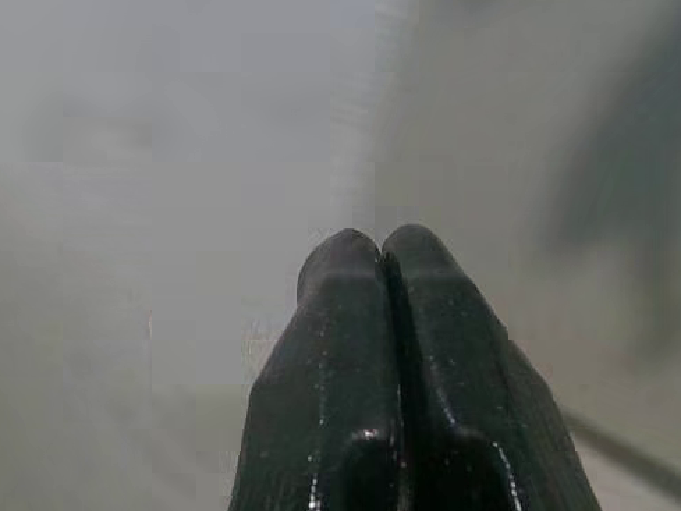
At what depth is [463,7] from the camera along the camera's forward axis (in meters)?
0.17

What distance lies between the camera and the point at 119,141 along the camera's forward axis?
1.010ft

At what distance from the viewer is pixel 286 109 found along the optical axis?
0.23m

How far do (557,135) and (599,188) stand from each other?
1.9 centimetres

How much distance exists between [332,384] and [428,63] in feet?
0.48

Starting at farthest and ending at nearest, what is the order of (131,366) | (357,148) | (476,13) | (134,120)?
(131,366) > (134,120) > (357,148) > (476,13)

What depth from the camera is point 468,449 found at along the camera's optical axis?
0.06m

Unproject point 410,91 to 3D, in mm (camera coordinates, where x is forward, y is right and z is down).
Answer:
(189, 24, -56)

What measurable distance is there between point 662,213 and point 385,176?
9.0 centimetres

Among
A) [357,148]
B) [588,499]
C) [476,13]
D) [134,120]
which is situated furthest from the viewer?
[134,120]

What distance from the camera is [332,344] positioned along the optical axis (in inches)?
2.59

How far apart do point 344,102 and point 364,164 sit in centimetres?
2.5

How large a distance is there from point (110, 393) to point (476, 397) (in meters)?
0.37

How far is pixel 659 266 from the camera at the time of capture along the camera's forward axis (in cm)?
15.2

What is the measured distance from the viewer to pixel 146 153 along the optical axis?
0.29 meters

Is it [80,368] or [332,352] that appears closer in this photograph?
[332,352]

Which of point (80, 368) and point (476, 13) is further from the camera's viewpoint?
point (80, 368)

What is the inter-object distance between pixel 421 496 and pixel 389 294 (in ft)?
0.09

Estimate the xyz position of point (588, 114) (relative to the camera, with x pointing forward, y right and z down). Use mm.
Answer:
(154, 68, -39)

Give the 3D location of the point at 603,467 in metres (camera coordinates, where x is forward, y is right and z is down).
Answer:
(0.177, 0.081, 0.065)

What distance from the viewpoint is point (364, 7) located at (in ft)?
0.63

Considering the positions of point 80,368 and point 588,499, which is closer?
point 588,499

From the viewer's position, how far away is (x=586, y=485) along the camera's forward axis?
63 millimetres
